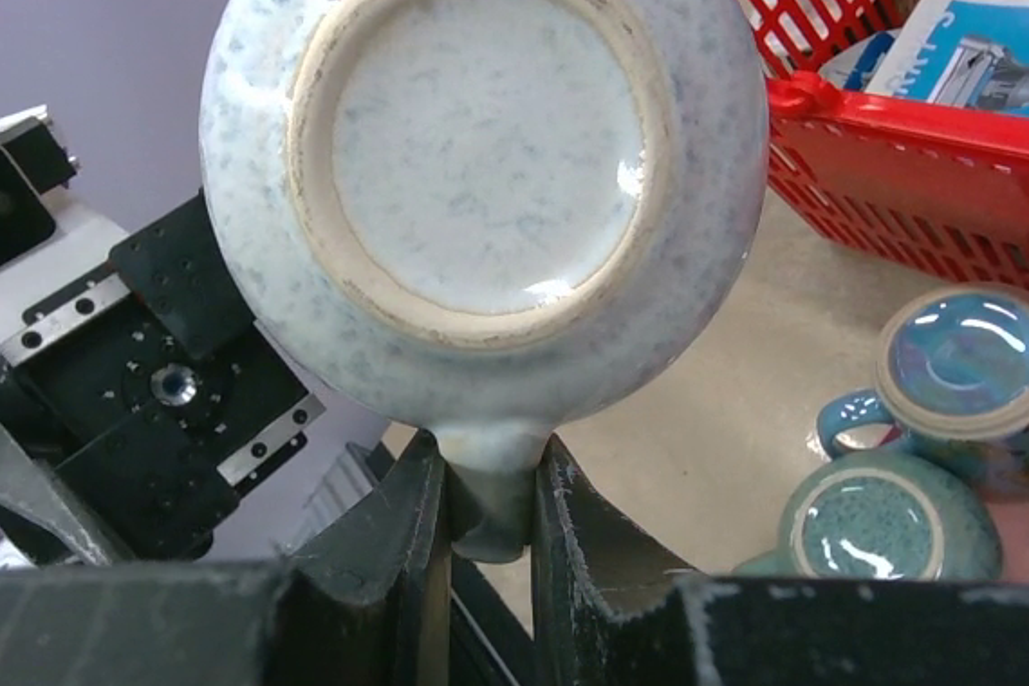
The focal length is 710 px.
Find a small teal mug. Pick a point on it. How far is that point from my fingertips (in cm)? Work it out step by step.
Where the fingertips would meet: at (495, 445), depth ≈ 14.9 cm
Small teal mug: at (970, 358), depth ≈ 33.3 cm
Forward = object depth − fingertip depth = 33.3 − 14.9 = 18.4 cm
Right of the fingertips ≈ 22.4 cm
Down from the fingertips ≈ -1.8 cm
Distance = √(forward² + right² + down²) = √(18.4² + 22.4² + (-1.8)²) = 29.0 cm
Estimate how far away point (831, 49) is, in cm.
47.6
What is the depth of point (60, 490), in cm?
19.9
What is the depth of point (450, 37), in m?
0.092
